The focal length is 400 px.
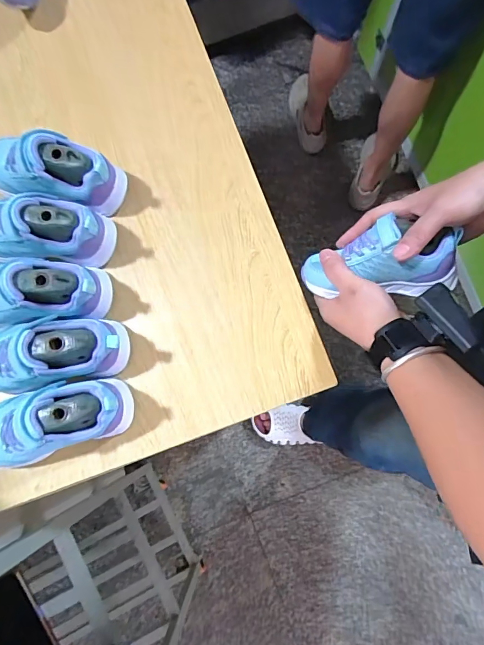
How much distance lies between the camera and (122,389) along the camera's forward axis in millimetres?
441

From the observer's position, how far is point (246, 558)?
109.8cm

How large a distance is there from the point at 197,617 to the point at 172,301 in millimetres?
1017

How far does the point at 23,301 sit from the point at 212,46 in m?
1.283

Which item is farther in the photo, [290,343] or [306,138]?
[306,138]

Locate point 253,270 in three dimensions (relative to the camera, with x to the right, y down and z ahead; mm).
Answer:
(14, -60, 468)

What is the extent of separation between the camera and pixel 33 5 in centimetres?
50.5

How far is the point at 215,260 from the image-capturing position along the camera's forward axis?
0.472 m

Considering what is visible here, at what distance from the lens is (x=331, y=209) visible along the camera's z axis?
1.280m

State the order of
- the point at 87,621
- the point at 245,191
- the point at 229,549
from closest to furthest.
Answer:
the point at 245,191 < the point at 87,621 < the point at 229,549

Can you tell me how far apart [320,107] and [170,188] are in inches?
33.55

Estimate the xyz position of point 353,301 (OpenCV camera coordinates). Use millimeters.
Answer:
(115, -21, 409)

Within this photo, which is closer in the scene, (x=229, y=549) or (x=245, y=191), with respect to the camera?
(x=245, y=191)

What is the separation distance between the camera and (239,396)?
439mm

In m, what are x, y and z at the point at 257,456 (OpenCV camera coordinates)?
(0.047, 0.391, 1.144)

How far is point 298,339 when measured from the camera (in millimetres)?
447

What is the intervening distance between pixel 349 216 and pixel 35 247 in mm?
1037

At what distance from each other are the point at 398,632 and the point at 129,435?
110.4 cm

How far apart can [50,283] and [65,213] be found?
2.92 inches

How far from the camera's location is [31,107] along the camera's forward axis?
1.652 feet

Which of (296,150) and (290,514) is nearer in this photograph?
(290,514)

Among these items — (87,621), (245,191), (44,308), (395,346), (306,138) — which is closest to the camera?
(395,346)

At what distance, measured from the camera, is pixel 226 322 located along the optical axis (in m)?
0.455
